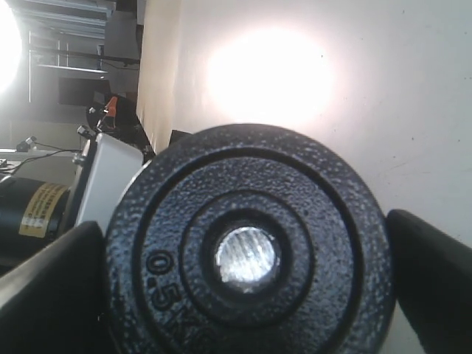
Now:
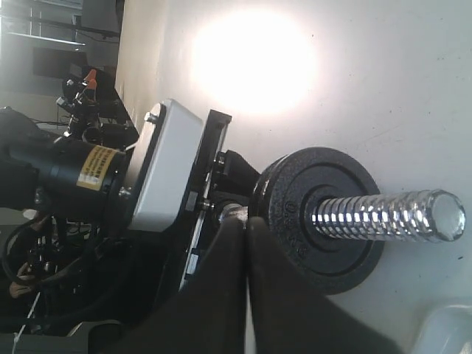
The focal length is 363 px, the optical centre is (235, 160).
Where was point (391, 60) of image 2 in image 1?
[410, 80]
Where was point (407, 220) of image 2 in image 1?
moved
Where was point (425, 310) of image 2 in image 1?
out of view
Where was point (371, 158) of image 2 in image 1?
[393, 191]
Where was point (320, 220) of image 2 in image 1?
moved
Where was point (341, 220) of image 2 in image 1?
moved
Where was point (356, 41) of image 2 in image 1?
[370, 61]
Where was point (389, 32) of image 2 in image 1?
[407, 50]
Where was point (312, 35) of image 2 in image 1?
[322, 56]
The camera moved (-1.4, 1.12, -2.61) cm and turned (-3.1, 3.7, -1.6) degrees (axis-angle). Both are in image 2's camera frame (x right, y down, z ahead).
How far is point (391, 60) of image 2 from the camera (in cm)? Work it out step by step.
Same point in image 1: (410, 80)
Lens distortion: small
With the camera's turn undone = (410, 80) rotated by (3.1, -3.7, 1.6) degrees = (386, 66)
Disparity in y = 66 - 60 = 6 px, too small to triangulate
Depth by eye ~ 26.7 cm
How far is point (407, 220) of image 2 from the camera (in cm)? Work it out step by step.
Same point in image 1: it moved, so can't triangulate
Depth by eye ~ 15.0 cm
